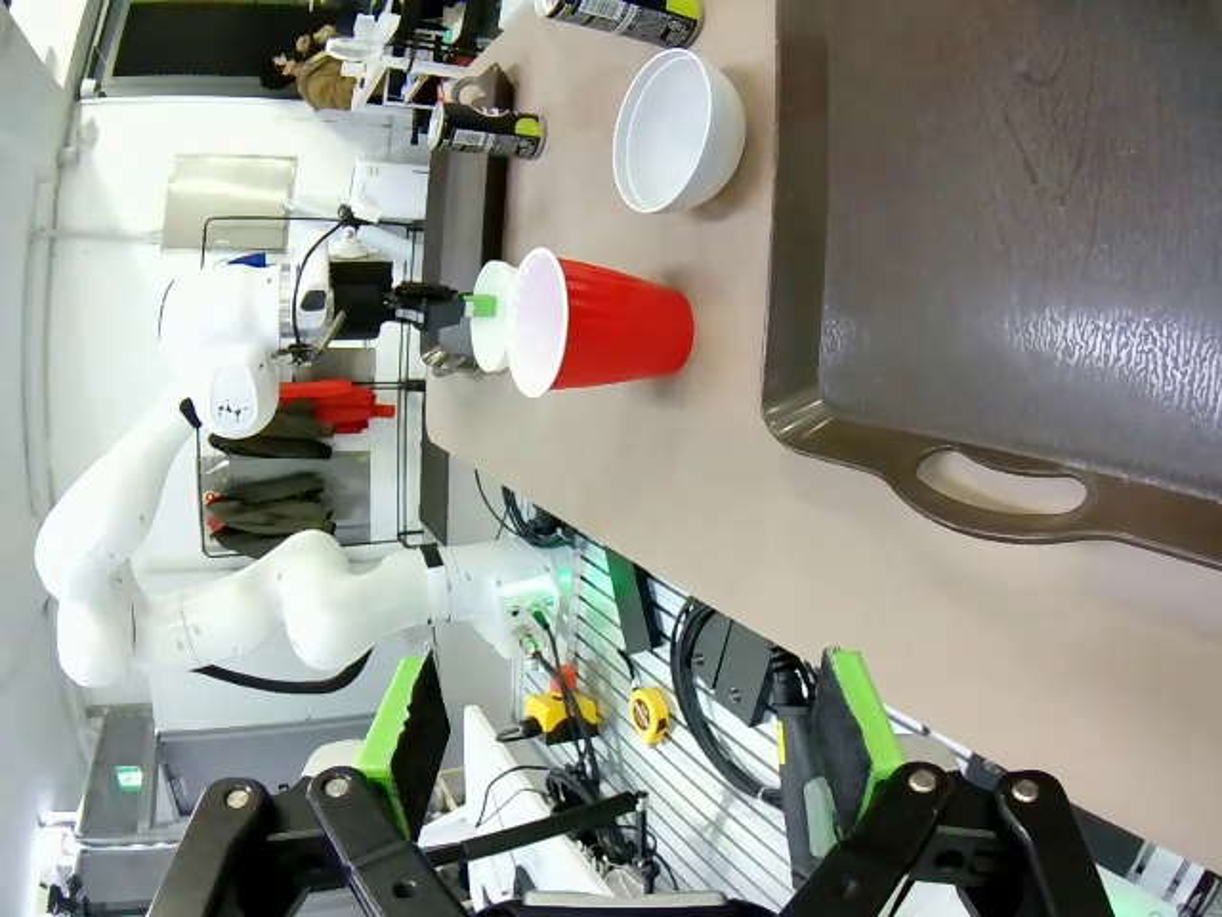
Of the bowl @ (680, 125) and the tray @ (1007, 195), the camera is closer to the tray.
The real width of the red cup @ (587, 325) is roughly 0.076 m.
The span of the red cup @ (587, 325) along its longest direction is 0.128 m.
